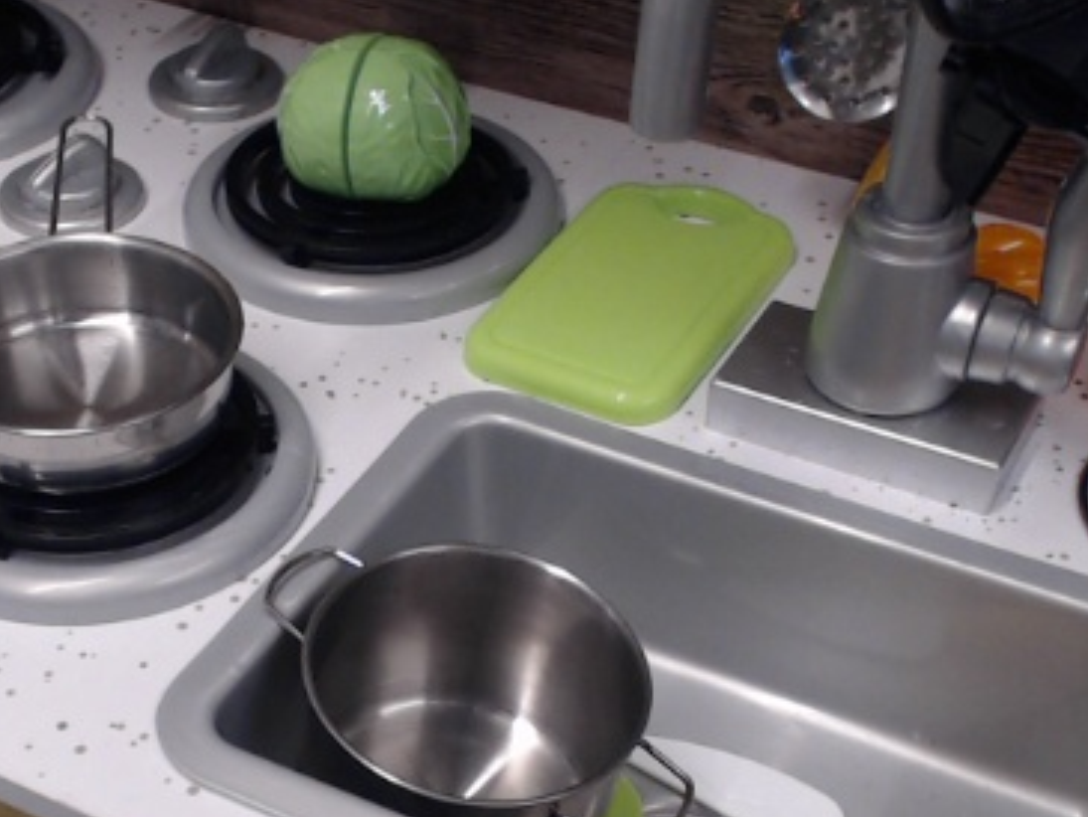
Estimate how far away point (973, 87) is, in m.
0.456
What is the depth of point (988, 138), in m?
0.470
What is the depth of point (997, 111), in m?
0.458
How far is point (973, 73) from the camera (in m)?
0.455
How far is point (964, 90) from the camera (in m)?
0.458
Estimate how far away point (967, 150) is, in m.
0.480
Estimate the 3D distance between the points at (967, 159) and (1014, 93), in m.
0.028
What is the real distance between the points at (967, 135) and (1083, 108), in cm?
2.9
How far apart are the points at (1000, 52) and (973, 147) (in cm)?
3.0
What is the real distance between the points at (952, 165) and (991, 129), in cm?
2.4
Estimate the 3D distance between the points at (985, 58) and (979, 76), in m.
0.005
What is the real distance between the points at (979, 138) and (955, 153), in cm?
1.2
